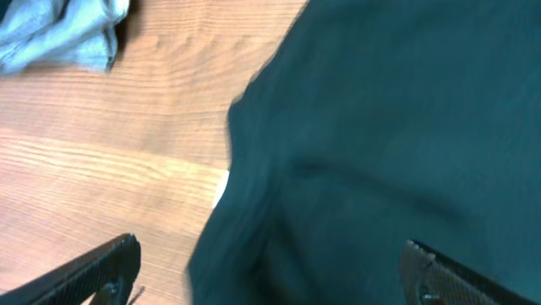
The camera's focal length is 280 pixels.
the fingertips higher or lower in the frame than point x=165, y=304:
higher
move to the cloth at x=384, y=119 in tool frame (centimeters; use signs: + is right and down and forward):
[8.8, -0.2, 13.3]
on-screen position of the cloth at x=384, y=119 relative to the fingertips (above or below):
above
